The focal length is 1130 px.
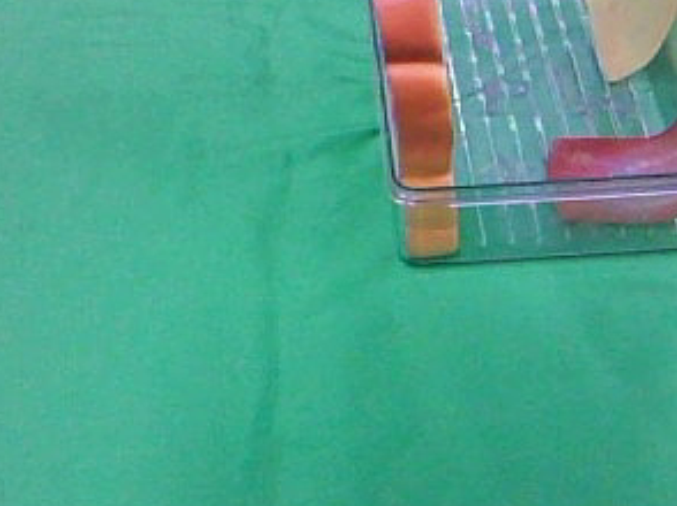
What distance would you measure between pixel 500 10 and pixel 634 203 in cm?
15.5

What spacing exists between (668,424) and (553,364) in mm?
44

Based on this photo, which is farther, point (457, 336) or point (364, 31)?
point (364, 31)

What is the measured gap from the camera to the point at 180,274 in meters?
0.444

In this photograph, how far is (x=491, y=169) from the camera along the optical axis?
0.476 metres

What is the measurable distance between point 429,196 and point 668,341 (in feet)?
0.343

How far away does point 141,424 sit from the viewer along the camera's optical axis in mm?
404

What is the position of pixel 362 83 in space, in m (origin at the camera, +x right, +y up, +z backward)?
(0.011, 0.076, -0.510)

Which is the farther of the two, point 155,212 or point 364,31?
point 364,31

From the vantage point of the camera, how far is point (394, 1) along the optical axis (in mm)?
356

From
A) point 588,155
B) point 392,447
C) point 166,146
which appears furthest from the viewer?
point 166,146

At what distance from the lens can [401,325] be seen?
1.405 feet

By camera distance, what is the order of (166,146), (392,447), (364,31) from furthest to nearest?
1. (364,31)
2. (166,146)
3. (392,447)

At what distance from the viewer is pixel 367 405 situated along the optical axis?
16.02 inches

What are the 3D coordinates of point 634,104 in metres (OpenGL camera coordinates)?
(0.129, 0.065, -0.498)

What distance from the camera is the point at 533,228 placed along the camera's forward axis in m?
0.432

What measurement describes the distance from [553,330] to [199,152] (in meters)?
0.168

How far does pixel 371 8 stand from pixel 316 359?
13.0cm

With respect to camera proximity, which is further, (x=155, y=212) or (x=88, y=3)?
(x=88, y=3)

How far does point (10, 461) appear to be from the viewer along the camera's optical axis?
1.298 feet

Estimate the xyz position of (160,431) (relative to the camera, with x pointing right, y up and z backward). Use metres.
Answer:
(-0.063, -0.063, -0.402)

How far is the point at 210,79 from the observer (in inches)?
20.19

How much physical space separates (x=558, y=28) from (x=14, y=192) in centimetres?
25.7
